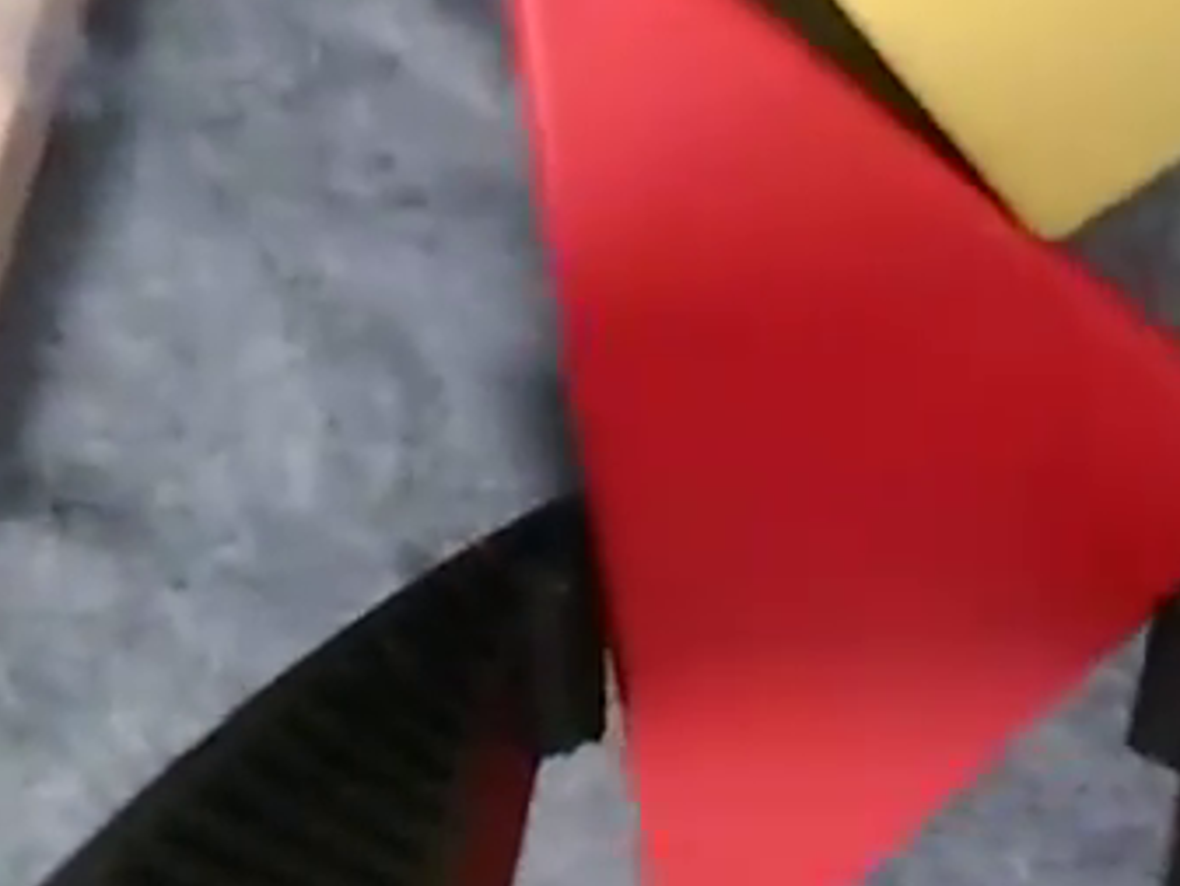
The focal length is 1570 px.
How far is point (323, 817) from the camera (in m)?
0.089
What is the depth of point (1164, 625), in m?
0.110
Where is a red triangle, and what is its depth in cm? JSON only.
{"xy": [901, 471], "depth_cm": 10.4}
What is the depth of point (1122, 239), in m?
0.105
